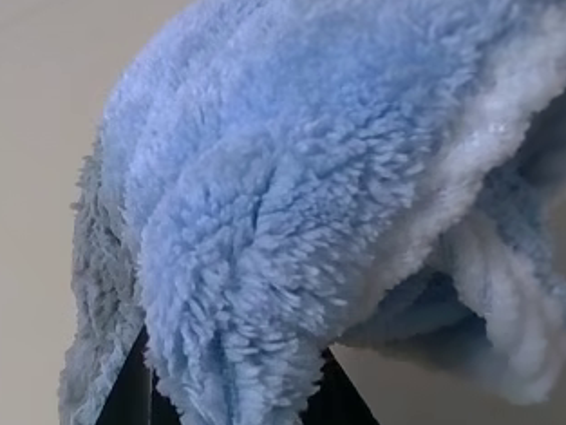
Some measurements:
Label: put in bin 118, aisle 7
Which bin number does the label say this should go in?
The label says it should go in bin 118.
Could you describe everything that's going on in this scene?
Fluffy blue fabric with a white band hangs bunched up in front of the camera, with a greyish fluffy piece beside it on the left. Dark, angular shapes show at the bottom edge, partly covered by the fabric. Behind it all is a plain beige surface.
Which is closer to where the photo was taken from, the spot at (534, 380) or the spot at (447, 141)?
It's the spot at (447, 141).
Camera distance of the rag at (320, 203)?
Roughly 3.0 inches from the viewpoint.
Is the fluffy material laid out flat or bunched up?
Bunched up and draped
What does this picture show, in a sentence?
It shows a close view of soft, fluffy blue and white fabric, with some grey at the left, hanging over dark shapes against a plain beige background.
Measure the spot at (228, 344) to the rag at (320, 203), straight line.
They're about 0.7 inches apart.
